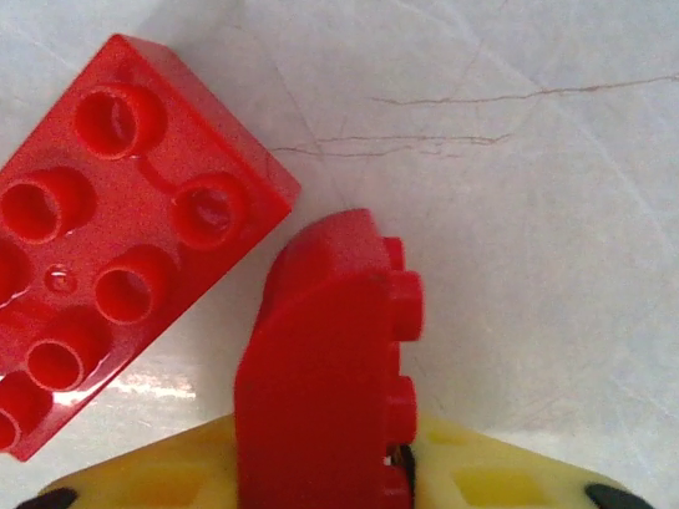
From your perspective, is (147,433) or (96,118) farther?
(147,433)

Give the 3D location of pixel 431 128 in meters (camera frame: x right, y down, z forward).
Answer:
(0.015, -0.021, 0.081)

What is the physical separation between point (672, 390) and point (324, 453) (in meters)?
0.074

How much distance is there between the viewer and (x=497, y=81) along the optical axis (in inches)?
3.09

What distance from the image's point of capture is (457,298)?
9.0 cm

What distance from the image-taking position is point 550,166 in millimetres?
83

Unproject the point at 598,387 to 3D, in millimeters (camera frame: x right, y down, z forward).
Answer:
(50, 26, 96)

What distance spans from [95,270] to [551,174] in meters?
0.073

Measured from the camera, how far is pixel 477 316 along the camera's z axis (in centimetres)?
9.1

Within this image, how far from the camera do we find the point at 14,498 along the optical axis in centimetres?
10.6

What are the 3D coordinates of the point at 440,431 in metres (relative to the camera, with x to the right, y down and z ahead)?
(0.017, 0.029, 0.081)

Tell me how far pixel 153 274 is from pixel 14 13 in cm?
5.0

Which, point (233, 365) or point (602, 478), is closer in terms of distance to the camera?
point (602, 478)

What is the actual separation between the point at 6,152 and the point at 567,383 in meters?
0.111

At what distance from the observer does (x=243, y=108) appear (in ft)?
0.261

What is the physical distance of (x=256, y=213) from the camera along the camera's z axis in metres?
0.065

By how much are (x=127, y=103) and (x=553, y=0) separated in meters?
0.064

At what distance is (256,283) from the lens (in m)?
0.089

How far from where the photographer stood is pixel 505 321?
92 millimetres
